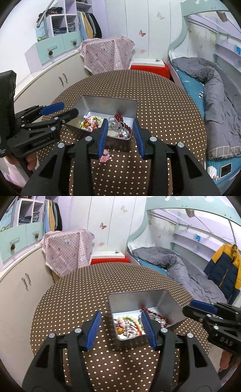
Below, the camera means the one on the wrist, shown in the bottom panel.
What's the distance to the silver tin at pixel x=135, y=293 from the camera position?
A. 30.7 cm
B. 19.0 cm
B
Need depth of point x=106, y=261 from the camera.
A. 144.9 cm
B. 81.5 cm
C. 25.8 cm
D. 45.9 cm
A
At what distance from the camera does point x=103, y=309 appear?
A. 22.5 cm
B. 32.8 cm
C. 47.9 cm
A
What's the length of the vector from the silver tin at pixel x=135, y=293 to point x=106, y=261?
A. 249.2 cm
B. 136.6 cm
B
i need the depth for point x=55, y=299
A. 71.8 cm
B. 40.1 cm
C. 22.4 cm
C
